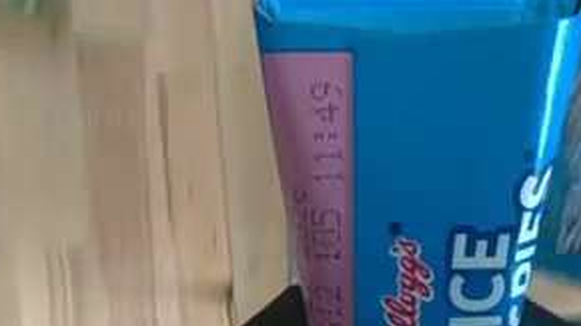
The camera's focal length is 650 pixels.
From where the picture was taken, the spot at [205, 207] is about 0.399 m away.
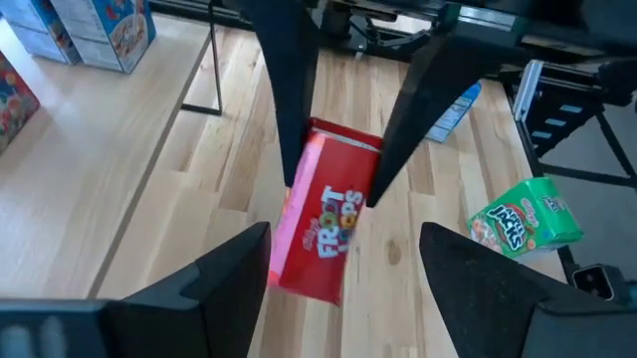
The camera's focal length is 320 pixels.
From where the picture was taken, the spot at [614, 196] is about 1.814 m away.
